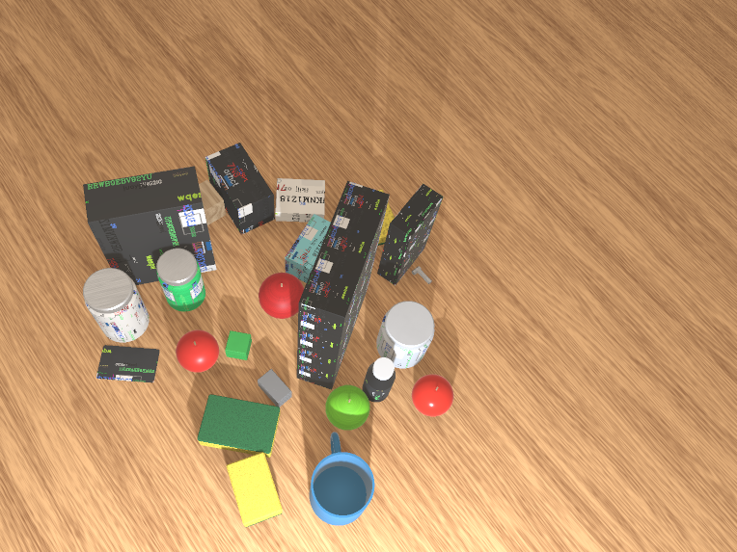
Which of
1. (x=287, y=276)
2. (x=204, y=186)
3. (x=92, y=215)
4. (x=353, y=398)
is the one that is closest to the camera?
(x=92, y=215)

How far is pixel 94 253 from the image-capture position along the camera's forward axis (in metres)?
1.150

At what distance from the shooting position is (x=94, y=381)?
41.72 inches

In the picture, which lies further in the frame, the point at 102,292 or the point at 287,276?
the point at 287,276

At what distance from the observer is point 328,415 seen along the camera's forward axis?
1.034 meters

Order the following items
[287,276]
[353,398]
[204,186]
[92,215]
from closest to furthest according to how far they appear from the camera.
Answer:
1. [92,215]
2. [353,398]
3. [287,276]
4. [204,186]

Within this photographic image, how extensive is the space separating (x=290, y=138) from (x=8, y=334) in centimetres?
57.5

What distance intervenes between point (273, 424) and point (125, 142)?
58.7 centimetres

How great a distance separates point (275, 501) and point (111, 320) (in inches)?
13.62

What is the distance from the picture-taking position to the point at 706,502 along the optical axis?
107.2 cm

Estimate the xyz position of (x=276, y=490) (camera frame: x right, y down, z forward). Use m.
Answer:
(-0.129, 0.301, 0.983)

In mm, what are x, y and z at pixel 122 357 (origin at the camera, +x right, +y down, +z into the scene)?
(-378, 126, 1078)

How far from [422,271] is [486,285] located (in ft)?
0.373

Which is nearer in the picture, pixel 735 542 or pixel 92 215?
pixel 92 215

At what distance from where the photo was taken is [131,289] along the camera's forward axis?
39.21 inches

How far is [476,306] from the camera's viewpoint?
3.862ft

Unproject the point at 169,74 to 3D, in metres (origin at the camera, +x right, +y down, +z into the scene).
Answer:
(-0.376, -0.381, 1.325)

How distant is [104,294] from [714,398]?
3.166 ft

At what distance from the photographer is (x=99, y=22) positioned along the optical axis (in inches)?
53.66

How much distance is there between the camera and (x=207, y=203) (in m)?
1.156

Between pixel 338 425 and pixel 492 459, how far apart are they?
0.799ft

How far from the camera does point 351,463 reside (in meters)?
1.006
